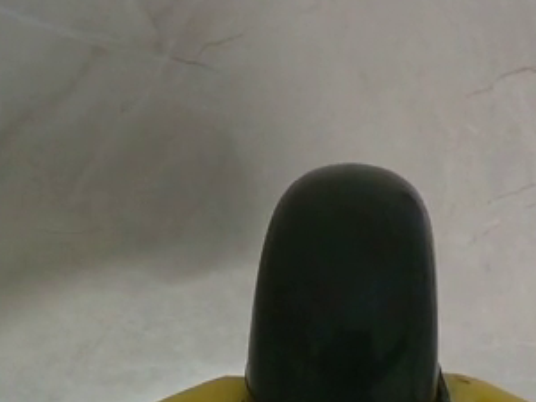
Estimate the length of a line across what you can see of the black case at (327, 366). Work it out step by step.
True span: about 1.9 cm
Edges: (250, 358), (441, 379)
Span in the image = sqrt((441 - 250)^2 + (379 - 358)^2) = 192 px
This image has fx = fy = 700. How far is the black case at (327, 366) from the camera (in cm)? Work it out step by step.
Depth = focal length * true span / span in the image = 700 * 1.9 / 192 = 6.9 cm
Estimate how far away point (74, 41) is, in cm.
10.3
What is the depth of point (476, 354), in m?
0.163
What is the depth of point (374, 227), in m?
0.070
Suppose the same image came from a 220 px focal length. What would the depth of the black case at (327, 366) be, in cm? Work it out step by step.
Depth = focal length * true span / span in the image = 220 * 1.9 / 192 = 2.2 cm
